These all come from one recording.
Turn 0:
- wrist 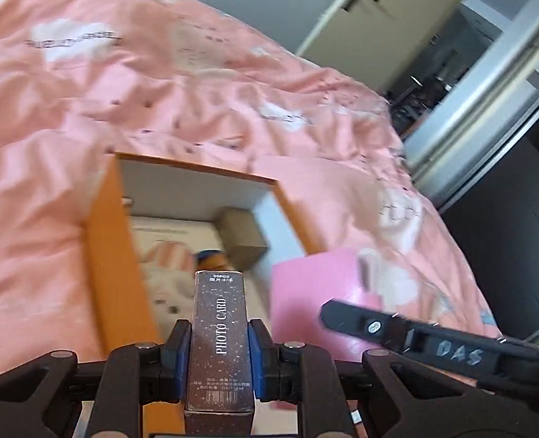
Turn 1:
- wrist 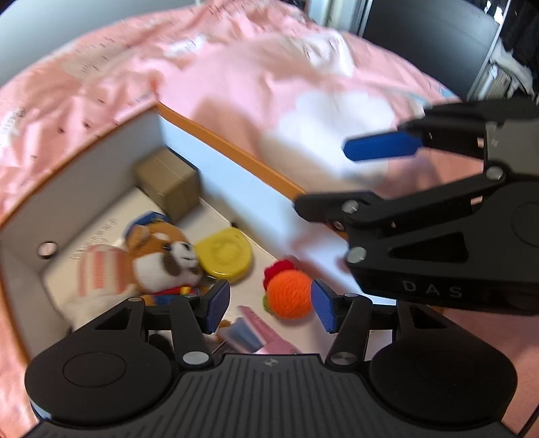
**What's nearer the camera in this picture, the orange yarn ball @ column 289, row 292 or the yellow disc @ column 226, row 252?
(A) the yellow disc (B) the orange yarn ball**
B

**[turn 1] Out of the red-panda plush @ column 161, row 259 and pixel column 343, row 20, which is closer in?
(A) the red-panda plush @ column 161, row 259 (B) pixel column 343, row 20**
A

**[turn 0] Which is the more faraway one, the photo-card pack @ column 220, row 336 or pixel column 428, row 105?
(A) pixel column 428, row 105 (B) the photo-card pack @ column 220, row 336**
A

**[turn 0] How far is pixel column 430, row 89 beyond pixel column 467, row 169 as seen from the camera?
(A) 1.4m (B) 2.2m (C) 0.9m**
B

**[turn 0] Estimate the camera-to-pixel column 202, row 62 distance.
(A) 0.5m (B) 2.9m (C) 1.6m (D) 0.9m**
D

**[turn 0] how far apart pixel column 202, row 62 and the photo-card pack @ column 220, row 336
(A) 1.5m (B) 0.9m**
B

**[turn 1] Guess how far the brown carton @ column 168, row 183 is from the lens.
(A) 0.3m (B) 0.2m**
B

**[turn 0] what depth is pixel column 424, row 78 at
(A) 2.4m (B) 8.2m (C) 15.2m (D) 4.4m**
D

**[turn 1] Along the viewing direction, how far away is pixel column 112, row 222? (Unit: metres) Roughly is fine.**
0.2m

